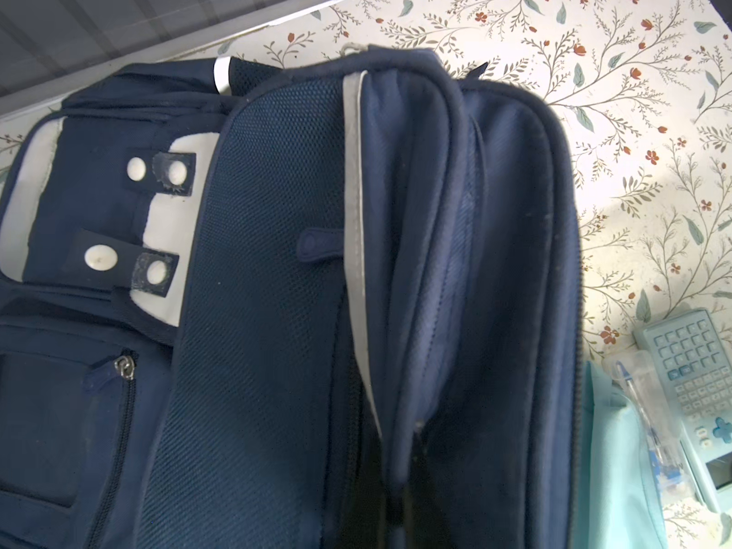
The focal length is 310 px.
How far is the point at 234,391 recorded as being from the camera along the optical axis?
0.131m

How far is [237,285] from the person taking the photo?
13.6cm

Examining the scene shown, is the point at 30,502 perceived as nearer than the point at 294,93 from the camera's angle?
No

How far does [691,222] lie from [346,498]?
1.456ft

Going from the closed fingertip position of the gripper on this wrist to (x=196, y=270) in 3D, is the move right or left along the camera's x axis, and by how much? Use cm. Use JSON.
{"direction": "left", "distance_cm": 8.3}

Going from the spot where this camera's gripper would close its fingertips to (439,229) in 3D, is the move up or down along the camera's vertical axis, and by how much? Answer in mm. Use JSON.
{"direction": "up", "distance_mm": 61}

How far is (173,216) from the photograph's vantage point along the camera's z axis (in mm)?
222

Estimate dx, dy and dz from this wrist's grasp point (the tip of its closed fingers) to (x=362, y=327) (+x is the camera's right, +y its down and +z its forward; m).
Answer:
(-0.009, -0.035, 0.000)

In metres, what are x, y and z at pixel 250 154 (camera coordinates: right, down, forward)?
(-0.049, -0.049, 0.138)

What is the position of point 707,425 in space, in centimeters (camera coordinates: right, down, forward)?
(32.9, 13.6, 26.8)

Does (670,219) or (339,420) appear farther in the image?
(670,219)

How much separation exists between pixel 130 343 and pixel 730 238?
0.576 metres

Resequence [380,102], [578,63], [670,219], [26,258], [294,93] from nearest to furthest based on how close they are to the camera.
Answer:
1. [380,102]
2. [294,93]
3. [26,258]
4. [670,219]
5. [578,63]

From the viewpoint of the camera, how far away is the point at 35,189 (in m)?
0.252

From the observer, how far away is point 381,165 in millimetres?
98

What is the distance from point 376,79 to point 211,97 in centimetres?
17.5

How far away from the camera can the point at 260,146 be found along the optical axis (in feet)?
0.446

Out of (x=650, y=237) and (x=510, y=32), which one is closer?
(x=650, y=237)

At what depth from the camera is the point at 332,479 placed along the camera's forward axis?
113 mm

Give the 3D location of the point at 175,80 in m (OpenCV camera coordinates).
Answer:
(-0.137, -0.132, 0.234)

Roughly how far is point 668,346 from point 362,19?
461 mm

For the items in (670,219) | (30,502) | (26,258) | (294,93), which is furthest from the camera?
(670,219)

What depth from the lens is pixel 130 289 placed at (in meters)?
0.214

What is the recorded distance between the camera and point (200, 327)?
0.460ft

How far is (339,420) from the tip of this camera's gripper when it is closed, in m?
0.027
